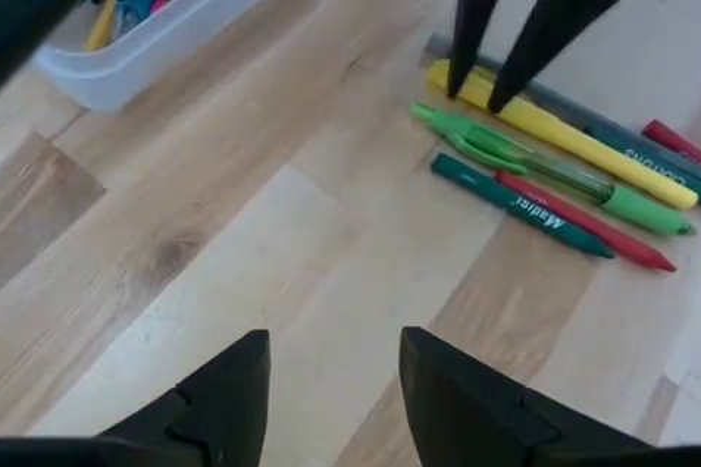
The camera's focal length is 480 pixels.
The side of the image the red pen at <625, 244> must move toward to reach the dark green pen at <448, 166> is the left.
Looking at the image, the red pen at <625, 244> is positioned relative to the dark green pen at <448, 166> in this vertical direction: down.
